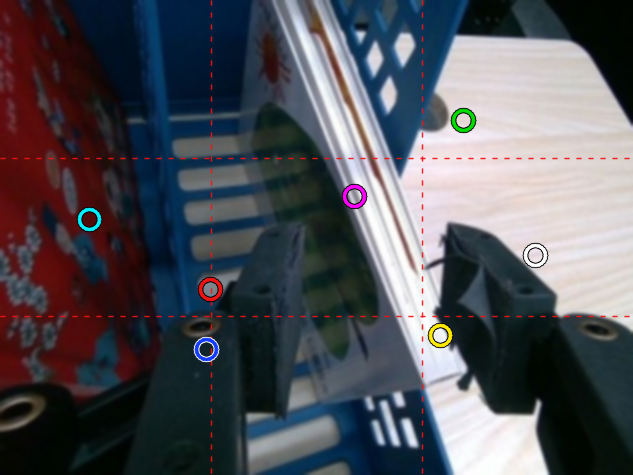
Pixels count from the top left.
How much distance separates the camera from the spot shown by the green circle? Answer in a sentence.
I'd estimate 36.7 cm.
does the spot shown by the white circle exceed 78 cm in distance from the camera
No.
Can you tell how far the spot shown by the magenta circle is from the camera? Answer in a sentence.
It's roughly 14.9 cm from the lens.
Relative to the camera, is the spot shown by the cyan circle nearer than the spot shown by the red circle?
Yes.
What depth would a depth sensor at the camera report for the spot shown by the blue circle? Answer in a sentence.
It's about 6.7 cm away.
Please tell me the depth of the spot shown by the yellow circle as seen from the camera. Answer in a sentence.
I'd say 12.5 cm.
